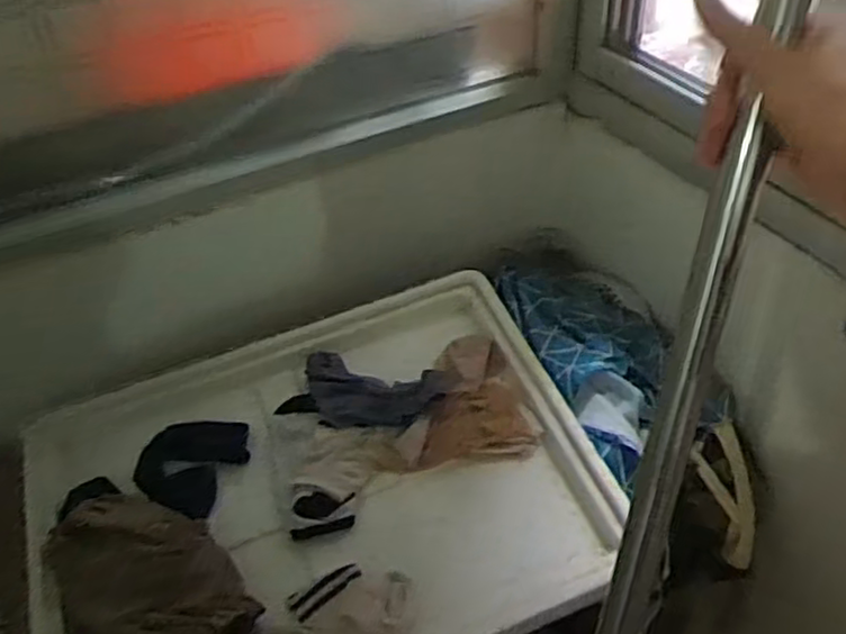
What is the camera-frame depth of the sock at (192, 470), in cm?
89.4
